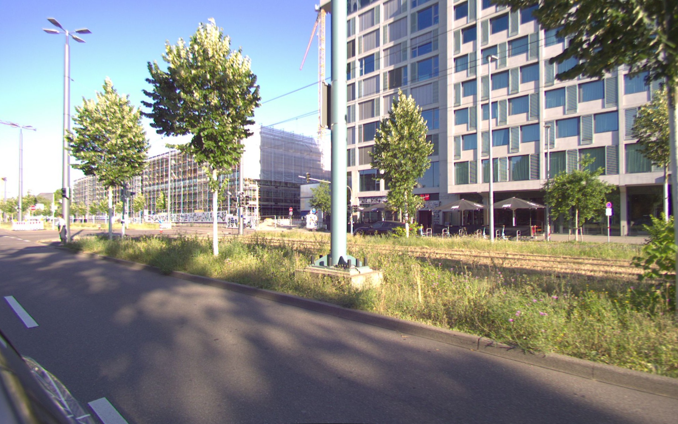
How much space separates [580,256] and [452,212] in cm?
2897

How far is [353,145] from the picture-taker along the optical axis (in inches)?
1990

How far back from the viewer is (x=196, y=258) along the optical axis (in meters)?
9.65

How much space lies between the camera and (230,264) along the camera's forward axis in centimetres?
835

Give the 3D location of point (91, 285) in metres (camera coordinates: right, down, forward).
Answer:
(-5.45, 1.63, 7.94)

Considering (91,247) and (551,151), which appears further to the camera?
(551,151)

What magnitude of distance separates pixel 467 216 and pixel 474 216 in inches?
32.4

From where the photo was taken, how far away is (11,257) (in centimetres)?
1451

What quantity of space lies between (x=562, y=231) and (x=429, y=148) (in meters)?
23.1

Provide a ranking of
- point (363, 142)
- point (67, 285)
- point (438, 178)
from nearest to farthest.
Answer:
1. point (67, 285)
2. point (438, 178)
3. point (363, 142)

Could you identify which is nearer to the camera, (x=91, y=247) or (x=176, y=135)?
(x=176, y=135)

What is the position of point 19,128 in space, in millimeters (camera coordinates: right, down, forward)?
(-37540, -9545, 42033)

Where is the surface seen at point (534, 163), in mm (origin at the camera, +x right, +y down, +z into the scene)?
(18846, -4330, 33157)

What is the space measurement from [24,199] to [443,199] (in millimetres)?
59639

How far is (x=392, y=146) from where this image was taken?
17853 millimetres

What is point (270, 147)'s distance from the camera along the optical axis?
79.8m

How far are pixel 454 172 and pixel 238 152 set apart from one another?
31977 millimetres

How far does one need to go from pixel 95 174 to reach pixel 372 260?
1475 cm

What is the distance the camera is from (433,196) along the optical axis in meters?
42.2

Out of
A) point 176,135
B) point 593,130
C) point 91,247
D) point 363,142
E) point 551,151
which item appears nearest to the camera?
point 176,135

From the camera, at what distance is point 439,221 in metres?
41.8

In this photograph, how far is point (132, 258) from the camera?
11.4 m

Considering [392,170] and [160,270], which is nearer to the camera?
[160,270]
